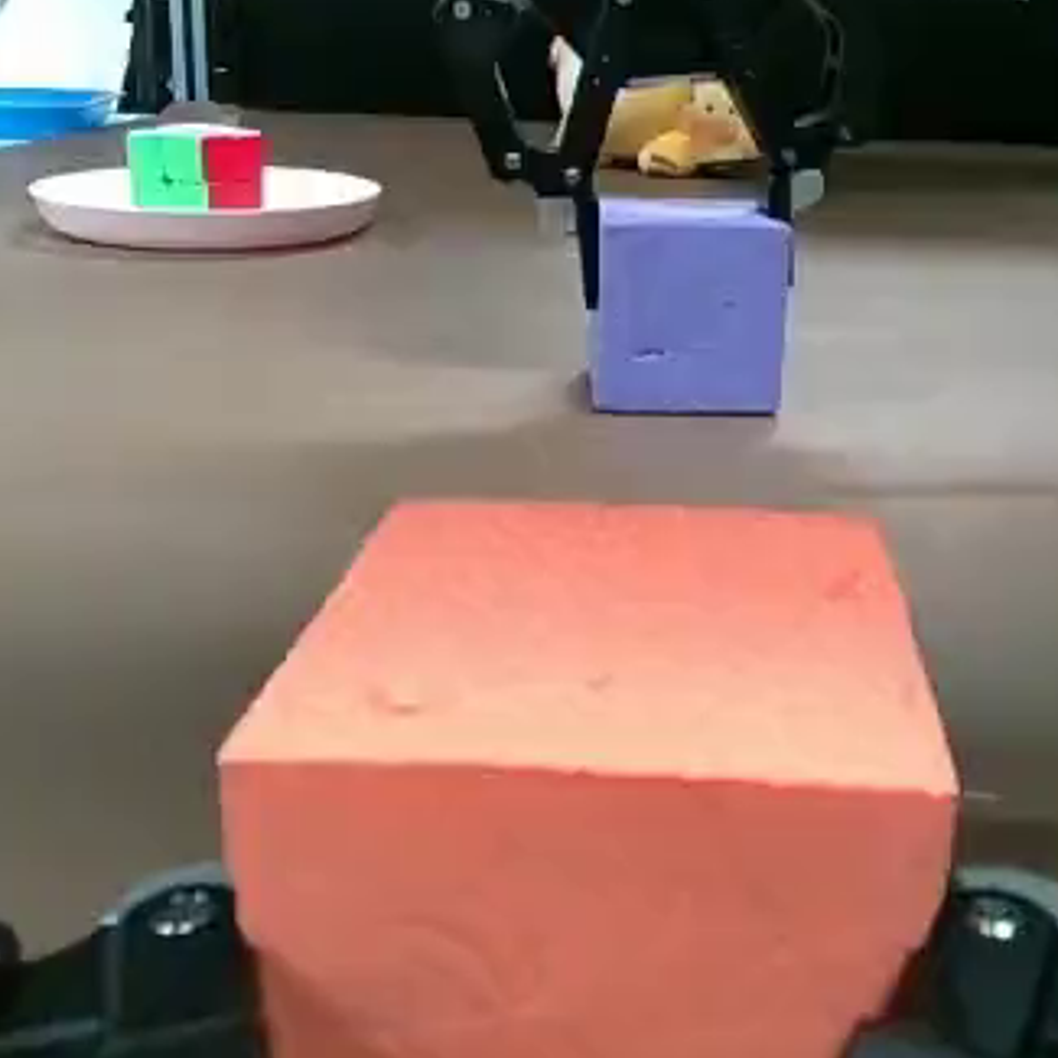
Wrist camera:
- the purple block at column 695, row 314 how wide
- 0.065 m.
